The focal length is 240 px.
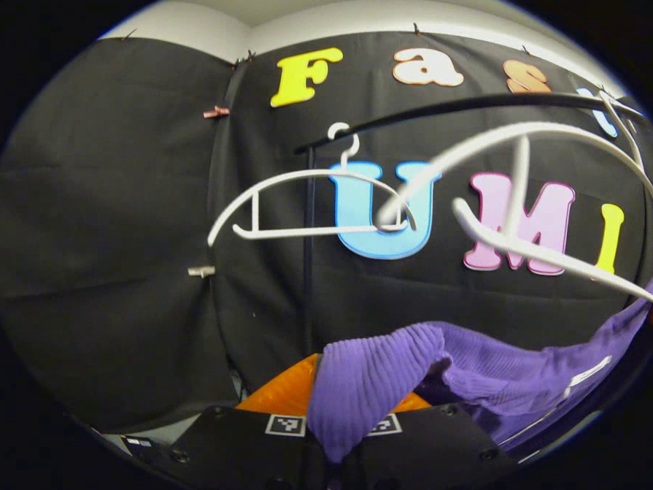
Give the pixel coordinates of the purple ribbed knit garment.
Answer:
[374,382]

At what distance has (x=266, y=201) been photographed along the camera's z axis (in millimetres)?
783

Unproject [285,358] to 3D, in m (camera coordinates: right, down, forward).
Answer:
(-0.166, 0.517, 0.825)

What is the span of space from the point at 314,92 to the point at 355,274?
28.26 inches

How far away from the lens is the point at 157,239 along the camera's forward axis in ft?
2.145

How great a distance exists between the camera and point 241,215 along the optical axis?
827 millimetres

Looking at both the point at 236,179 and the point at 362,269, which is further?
the point at 236,179

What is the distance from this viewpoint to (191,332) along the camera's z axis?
2.490 feet

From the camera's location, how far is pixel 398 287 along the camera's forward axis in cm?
62.4

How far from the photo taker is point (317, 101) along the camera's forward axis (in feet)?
2.151

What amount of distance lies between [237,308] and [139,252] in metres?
0.468

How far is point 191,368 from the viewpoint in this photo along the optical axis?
0.726 meters

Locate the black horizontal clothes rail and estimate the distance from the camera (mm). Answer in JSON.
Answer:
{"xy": [449, 107], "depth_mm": 180}

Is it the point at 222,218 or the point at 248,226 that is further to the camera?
the point at 248,226

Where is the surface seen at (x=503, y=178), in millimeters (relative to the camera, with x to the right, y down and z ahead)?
(462, -200, 461)

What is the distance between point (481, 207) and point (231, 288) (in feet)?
3.024

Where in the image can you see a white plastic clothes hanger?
[543, 191]

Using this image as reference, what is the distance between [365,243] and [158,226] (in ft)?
2.279

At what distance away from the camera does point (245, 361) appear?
89.3 centimetres

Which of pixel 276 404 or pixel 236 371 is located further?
pixel 236 371
